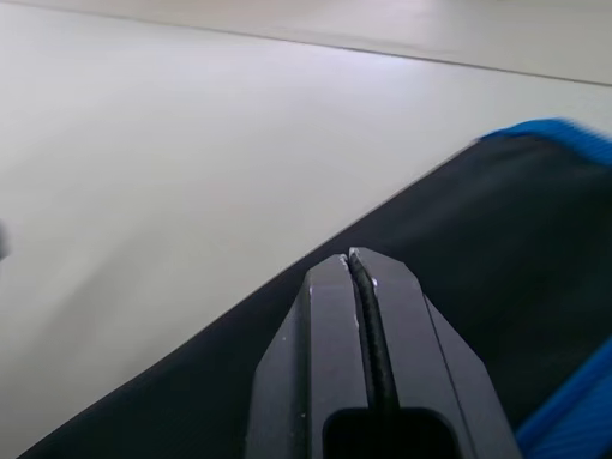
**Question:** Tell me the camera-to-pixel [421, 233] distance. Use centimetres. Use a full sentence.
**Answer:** From where the picture was taken, pixel [421, 233] is about 12.8 cm away.

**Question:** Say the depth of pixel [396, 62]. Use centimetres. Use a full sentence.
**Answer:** Seen from the camera, pixel [396, 62] lies at a depth of 22.3 cm.

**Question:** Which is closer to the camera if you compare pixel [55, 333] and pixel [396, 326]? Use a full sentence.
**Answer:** Between pixel [55, 333] and pixel [396, 326], the one more in the foreground is pixel [396, 326].

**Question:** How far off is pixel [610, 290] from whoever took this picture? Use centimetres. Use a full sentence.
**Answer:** The distance between the lens and pixel [610, 290] is 10.0 cm.

